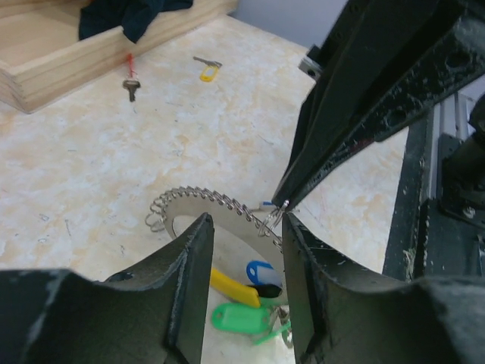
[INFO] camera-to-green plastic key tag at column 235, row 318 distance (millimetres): 234
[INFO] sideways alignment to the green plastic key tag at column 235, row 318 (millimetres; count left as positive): 10
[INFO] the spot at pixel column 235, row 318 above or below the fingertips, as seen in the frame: below
